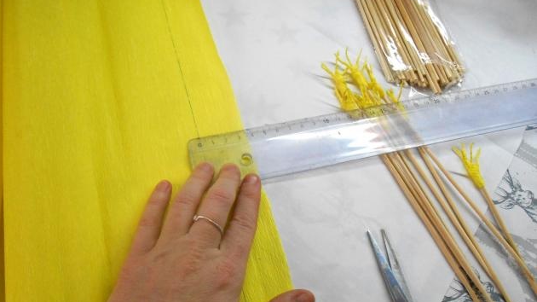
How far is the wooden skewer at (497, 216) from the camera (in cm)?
34.7
